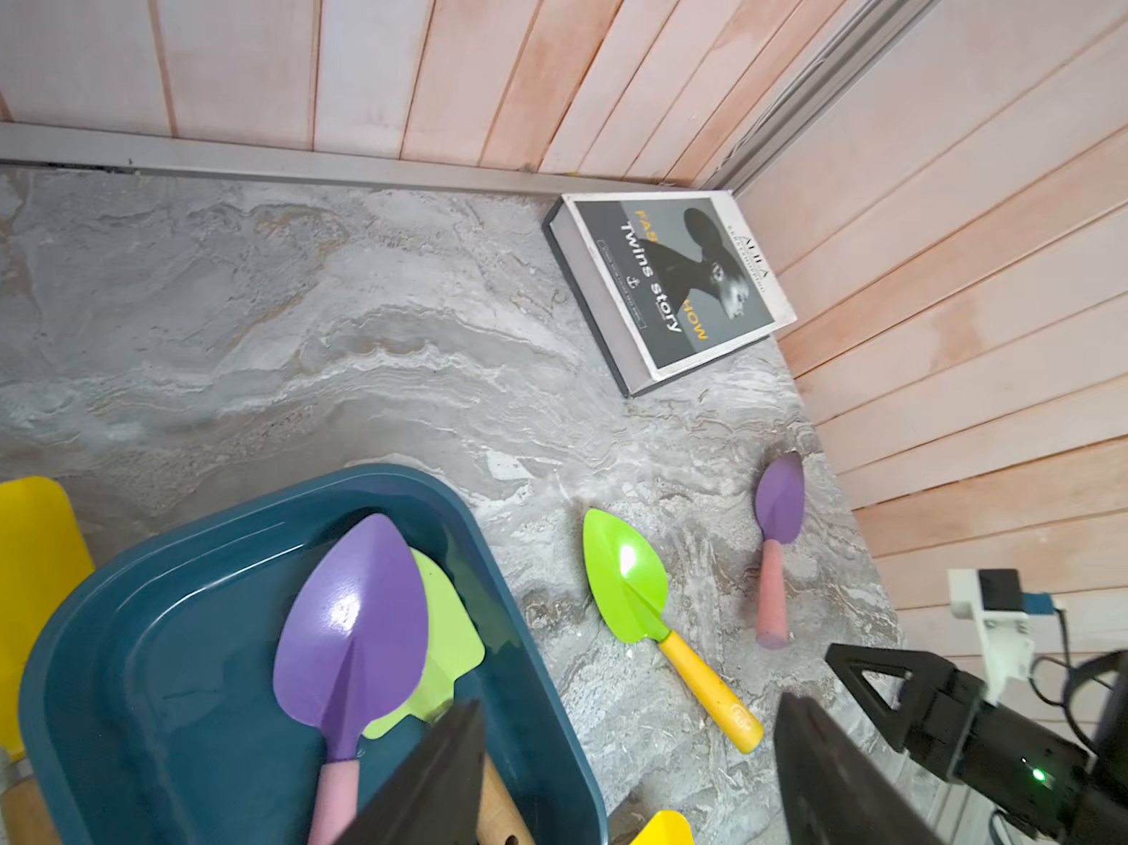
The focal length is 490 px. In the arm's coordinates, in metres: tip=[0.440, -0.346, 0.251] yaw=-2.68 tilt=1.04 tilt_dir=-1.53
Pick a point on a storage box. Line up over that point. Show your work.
Storage box: pixel (139, 598)
Where the gripper would land: (392, 696)
Error right in the image ≈ -0.111 m
Error up in the image ≈ 0.036 m
Image right, in the arm's axes = (cos(yaw), sin(yaw)) = (cos(-2.68), sin(-2.68)) = (-0.895, -0.445)
Image up, in the arm's axes = (-sin(yaw), cos(yaw)) = (0.445, -0.895)
Move = error right × image right + error up × image up = -0.111 × (-0.895, -0.445) + 0.036 × (0.445, -0.895) = (0.115, 0.017) m
Target = tip + move = (0.440, -0.346) + (0.115, 0.017) = (0.555, -0.329) m
Distance to move = √(0.115² + 0.017²) = 0.116 m
Lined up before the move (within 0.02 m)? 0.116 ≥ 0.02, so no
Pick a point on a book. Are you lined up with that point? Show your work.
Book: pixel (670, 284)
Where the gripper would land: (392, 696)
Error right in the image ≈ 0.173 m
Error up in the image ≈ 0.326 m
Image right, in the arm's axes = (cos(yaw), sin(yaw)) = (cos(-2.68), sin(-2.68)) = (-0.895, -0.445)
Image up, in the arm's axes = (-sin(yaw), cos(yaw)) = (0.445, -0.895)
Move = error right × image right + error up × image up = 0.173 × (-0.895, -0.445) + 0.326 × (0.445, -0.895) = (-0.010, -0.369) m
Target = tip + move = (0.440, -0.346) + (-0.010, -0.369) = (0.430, -0.715) m
Distance to move = √((-0.010)² + (-0.369)²) = 0.369 m
Lined up (within 0.02 m)? 0.369 ≥ 0.02, so no
